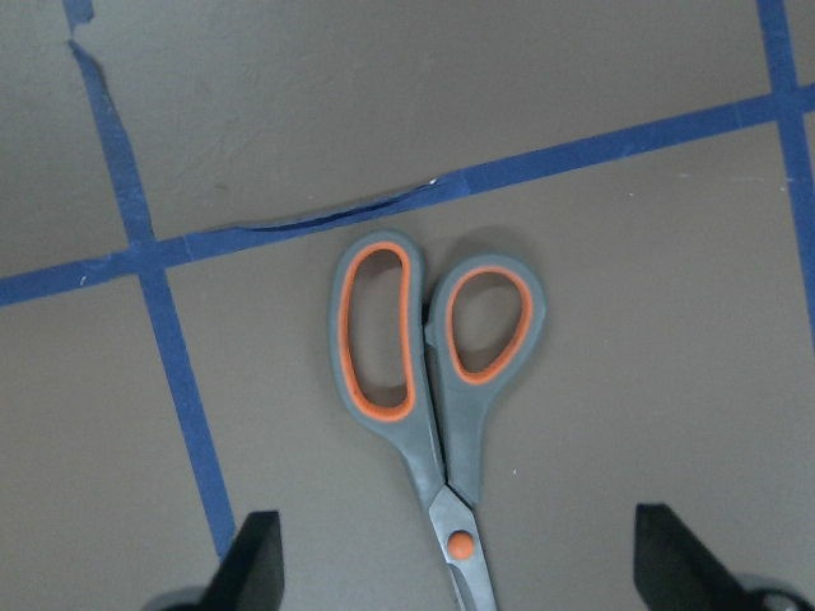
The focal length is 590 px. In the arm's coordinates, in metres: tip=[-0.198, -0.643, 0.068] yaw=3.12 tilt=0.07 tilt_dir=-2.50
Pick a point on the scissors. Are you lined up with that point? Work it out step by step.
Scissors: at (462, 414)
Spot straight below the gripper: (436, 456)
Gap right in the image ≈ 0.010 m
Gap up in the image ≈ 0.016 m
Image right, in the arm's axes = (cos(yaw), sin(yaw)) = (cos(3.12), sin(3.12)) = (-1.000, 0.022)
Image up, in the arm's axes = (-sin(yaw), cos(yaw)) = (-0.022, -1.000)
Move = gap right · image right + gap up · image up = 0.010 · (-1.000, 0.022) + 0.016 · (-0.022, -1.000) = (-0.010, -0.016) m
Target = tip + move = (-0.198, -0.643) + (-0.010, -0.016) = (-0.208, -0.659) m
Length of the move = √((-0.010)² + (-0.016)²) = 0.019 m
Lined up (within 0.02 m)? 0.019 < 0.02, so yes
